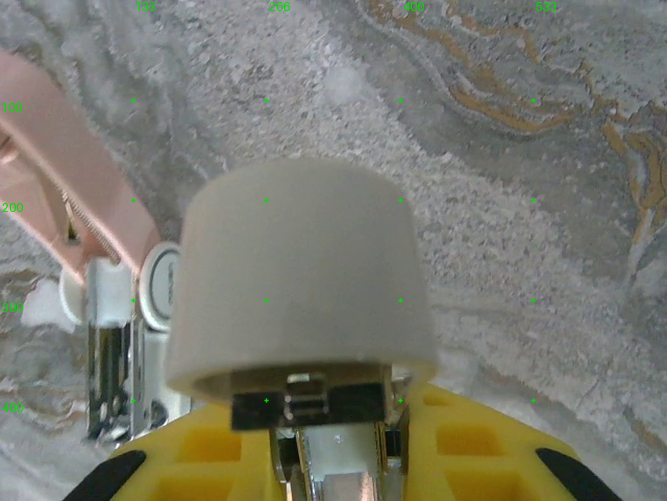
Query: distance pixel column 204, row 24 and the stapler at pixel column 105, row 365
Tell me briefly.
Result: Around 112 mm, point to point.
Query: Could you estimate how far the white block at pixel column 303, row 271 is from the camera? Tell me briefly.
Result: 60 mm from the camera.
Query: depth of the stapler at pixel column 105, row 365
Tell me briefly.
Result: About 117 mm from the camera.
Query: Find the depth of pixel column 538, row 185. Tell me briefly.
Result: I'd estimate 119 mm.
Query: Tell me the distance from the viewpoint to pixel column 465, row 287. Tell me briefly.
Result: Around 122 mm.
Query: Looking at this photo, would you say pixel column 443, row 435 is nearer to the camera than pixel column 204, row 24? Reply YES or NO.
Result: YES
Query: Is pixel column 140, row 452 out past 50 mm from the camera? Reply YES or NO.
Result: YES
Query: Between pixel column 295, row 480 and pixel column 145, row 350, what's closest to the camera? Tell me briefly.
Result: Pixel column 295, row 480 is nearer.
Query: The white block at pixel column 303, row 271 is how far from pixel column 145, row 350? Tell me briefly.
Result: About 84 mm, straight-line.
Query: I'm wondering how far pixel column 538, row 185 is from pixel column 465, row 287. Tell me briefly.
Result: Roughly 37 mm.
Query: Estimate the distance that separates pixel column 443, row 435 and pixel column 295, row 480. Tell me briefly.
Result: Around 27 mm, point to point.
